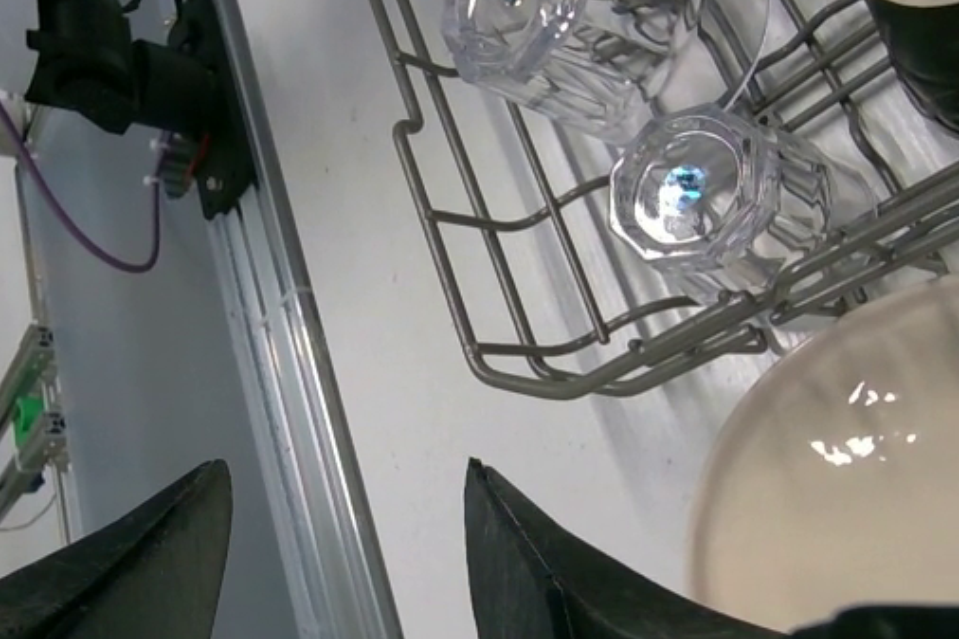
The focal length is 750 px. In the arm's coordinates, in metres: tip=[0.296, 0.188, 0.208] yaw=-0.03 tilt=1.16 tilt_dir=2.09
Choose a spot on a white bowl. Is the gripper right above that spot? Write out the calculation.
White bowl: at (831, 495)
Spot straight below the gripper: (762, 447)
Gap right in the image ≈ 0.022 m
Gap up in the image ≈ -0.015 m
Image right, in the arm's axes = (cos(yaw), sin(yaw)) = (cos(-0.03), sin(-0.03)) = (1.000, -0.030)
Image up, in the arm's axes = (-sin(yaw), cos(yaw)) = (0.030, 1.000)
Move = gap right · image right + gap up · image up = 0.022 · (1.000, -0.030) + (-0.015) · (0.030, 1.000) = (0.022, -0.016) m
New position = tip + move = (0.296, 0.188) + (0.022, -0.016) = (0.318, 0.172) m
Distance to move = √(0.022² + (-0.016)²) = 0.027 m
Lined up (within 0.02 m)? 0.027 ≥ 0.02, so no
